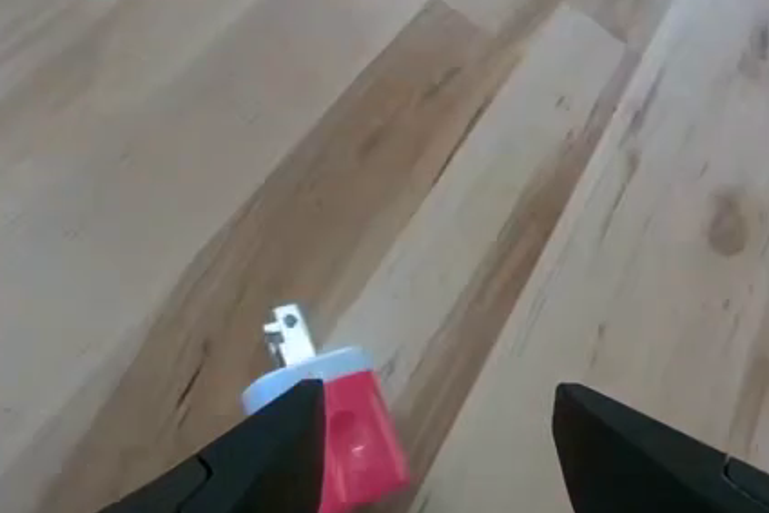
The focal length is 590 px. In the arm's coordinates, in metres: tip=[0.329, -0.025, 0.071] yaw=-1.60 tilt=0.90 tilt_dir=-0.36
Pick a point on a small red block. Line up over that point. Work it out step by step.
Small red block: at (350, 448)
Spot straight below the gripper: (373, 455)
Offset right in the image ≈ -0.005 m
Offset up in the image ≈ 0.001 m
Image right, in the arm's axes = (cos(yaw), sin(yaw)) = (cos(-1.60), sin(-1.60)) = (-0.029, -1.000)
Image up, in the arm's axes = (-sin(yaw), cos(yaw)) = (1.000, -0.029)
Move = offset right * image right + offset up * image up = -0.005 * (-0.029, -1.000) + 0.001 * (1.000, -0.029) = (0.001, 0.005) m
Target = tip + move = (0.329, -0.025) + (0.001, 0.005) = (0.330, -0.020) m
Distance to move = sqrt(0.001^2 + 0.005^2) = 0.005 m
Lined up before the move (within 0.02 m)? 0.005 < 0.02, so yes
